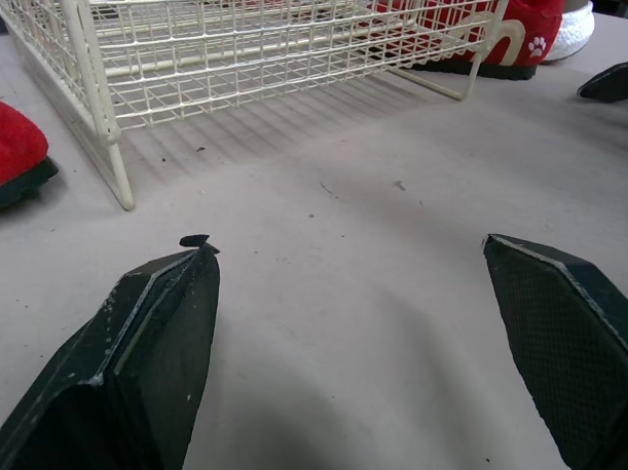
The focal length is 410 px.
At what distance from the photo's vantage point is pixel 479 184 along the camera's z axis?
0.648 ft

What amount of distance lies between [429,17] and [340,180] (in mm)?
196

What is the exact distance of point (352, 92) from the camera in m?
0.290

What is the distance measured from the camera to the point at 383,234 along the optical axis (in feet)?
0.533

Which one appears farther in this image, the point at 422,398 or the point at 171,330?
the point at 422,398

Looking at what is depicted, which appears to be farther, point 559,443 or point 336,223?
point 336,223

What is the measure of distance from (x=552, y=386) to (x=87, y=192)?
0.593 ft

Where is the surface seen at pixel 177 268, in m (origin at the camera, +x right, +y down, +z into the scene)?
(-0.027, 0.007, 0.079)

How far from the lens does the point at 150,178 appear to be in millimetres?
186

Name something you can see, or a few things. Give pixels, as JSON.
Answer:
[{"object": "basket", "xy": [236, 47]}]

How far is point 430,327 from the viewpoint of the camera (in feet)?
0.418

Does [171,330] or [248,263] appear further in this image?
[248,263]

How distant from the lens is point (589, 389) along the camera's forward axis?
65 mm

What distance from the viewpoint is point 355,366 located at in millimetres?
115

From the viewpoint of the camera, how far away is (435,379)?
0.373ft

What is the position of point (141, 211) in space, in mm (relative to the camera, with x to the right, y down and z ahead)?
(-71, -10, 165)

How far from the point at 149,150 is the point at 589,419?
20.6cm

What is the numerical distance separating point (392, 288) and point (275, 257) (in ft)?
0.141
